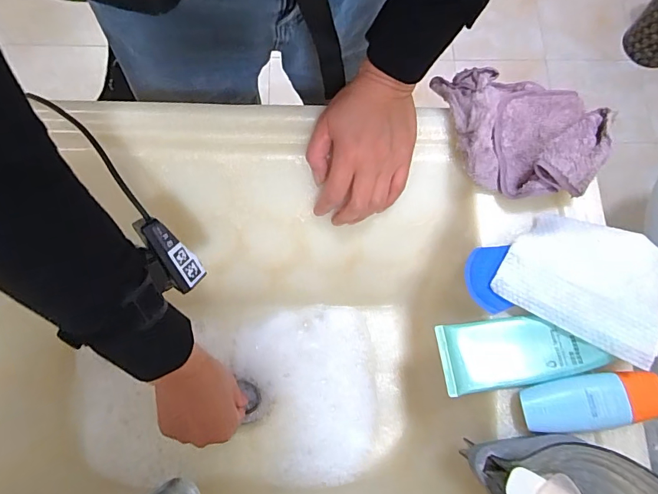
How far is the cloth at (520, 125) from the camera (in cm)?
39.8
